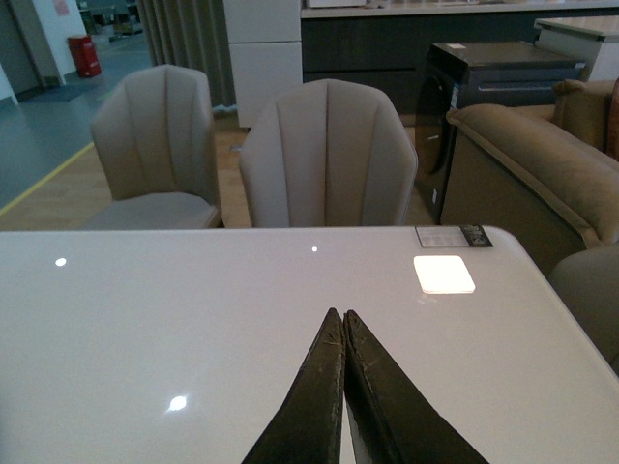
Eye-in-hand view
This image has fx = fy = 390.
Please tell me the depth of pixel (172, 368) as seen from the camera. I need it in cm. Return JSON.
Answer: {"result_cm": 52.4}
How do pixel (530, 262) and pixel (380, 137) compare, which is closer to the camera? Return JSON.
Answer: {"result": "pixel (530, 262)"}
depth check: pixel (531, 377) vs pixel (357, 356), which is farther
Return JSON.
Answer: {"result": "pixel (531, 377)"}
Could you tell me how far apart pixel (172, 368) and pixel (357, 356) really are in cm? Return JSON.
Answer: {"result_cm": 50.9}
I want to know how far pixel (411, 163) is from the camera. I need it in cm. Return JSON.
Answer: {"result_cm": 92.0}
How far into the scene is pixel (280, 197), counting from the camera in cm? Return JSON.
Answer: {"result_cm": 101.4}
